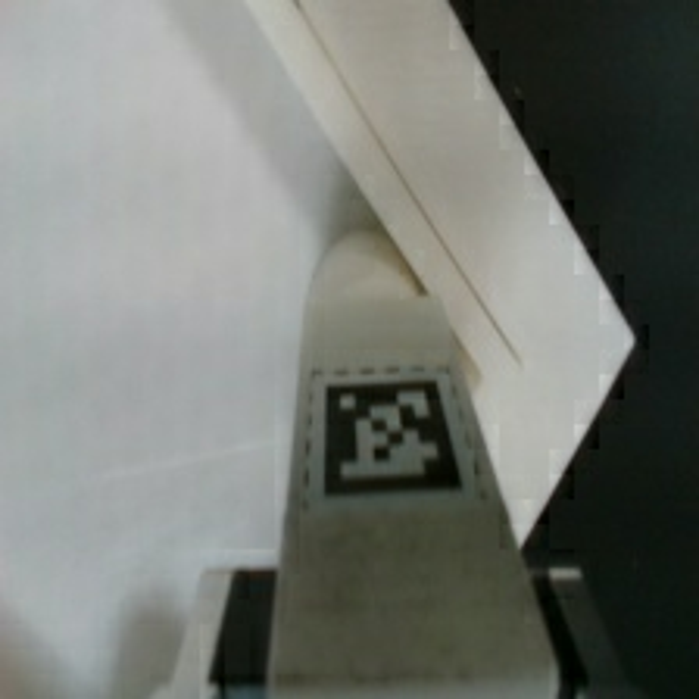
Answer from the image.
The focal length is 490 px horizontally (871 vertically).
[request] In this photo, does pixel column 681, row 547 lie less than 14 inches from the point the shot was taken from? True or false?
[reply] true
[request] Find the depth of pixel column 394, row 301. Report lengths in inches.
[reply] Depth: 4.4 inches.
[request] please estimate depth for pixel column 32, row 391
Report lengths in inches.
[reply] Estimated at 5.3 inches.
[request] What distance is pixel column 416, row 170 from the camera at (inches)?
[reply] 4.3 inches from the camera.
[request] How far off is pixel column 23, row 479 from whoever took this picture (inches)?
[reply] Depth: 5.5 inches.
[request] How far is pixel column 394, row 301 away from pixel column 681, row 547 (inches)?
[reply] Best guess: 4.9 inches.
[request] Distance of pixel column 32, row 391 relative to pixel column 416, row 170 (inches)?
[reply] It's about 4.3 inches.
